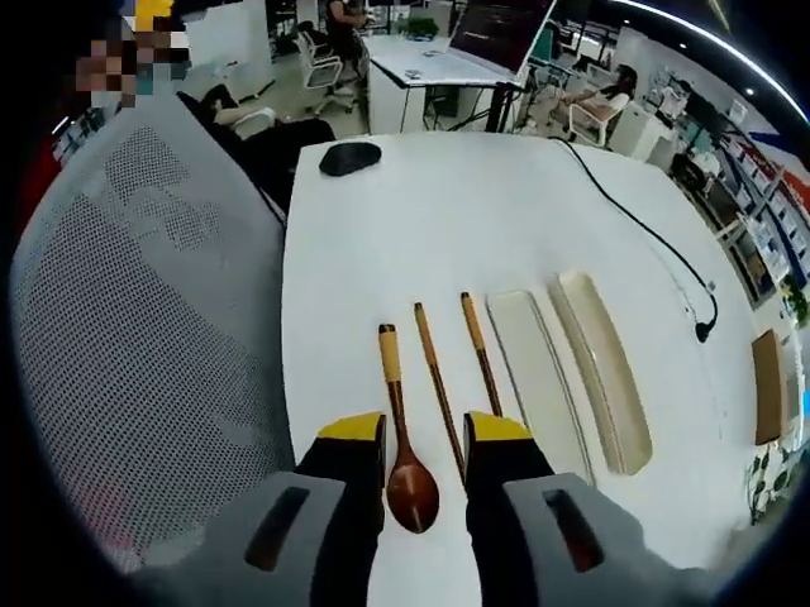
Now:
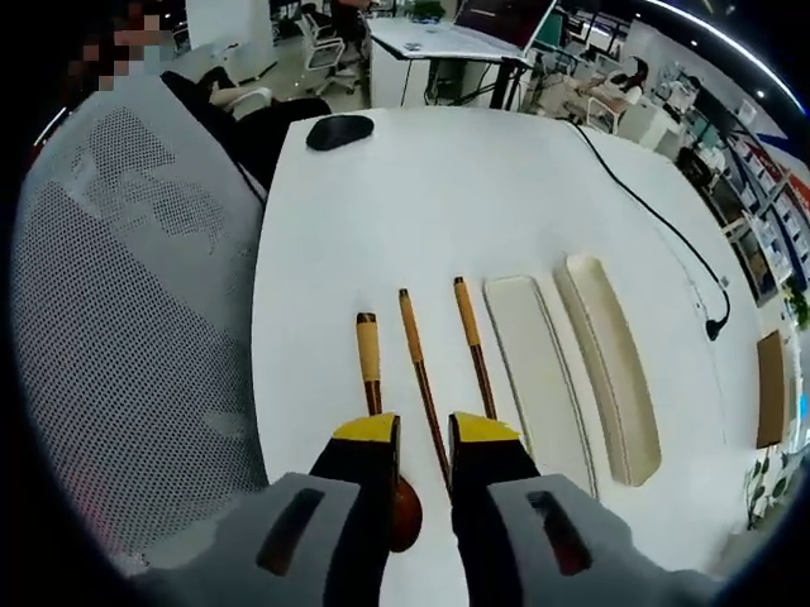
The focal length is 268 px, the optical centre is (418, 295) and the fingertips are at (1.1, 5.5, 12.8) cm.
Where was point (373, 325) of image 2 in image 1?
[393, 334]
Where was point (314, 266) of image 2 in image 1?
[336, 283]
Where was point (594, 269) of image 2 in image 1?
[585, 286]
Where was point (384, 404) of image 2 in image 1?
[404, 403]
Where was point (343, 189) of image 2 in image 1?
[358, 213]
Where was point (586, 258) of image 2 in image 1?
[577, 275]
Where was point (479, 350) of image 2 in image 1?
[484, 355]
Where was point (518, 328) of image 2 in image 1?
[518, 336]
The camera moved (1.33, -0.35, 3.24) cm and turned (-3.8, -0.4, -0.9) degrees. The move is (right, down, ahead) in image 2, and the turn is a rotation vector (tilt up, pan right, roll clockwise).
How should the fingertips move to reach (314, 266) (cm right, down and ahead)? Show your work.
Same point in image 1: (336, 283)
Lens distortion: too large to triangulate
Depth ≈ 23.3 cm
Right of the camera ≈ -9.6 cm
Down from the camera ≈ -2.7 cm
Offset = (right, down, depth) - fingertips = (-9.6, -2.7, 23.3) - (1.1, 5.5, 12.8) = (-10.7, -8.2, 10.5) cm
Between the fingers? no
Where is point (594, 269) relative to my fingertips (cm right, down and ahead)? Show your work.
Same point in image 1: (585, 286)
Lens distortion: too large to triangulate
Depth ≈ 23.3 cm
Right of the camera ≈ 18.1 cm
Down from the camera ≈ -2.6 cm
Offset = (right, down, depth) - fingertips = (18.1, -2.6, 23.3) - (1.1, 5.5, 12.8) = (17.0, -8.1, 10.5) cm
Between the fingers? no
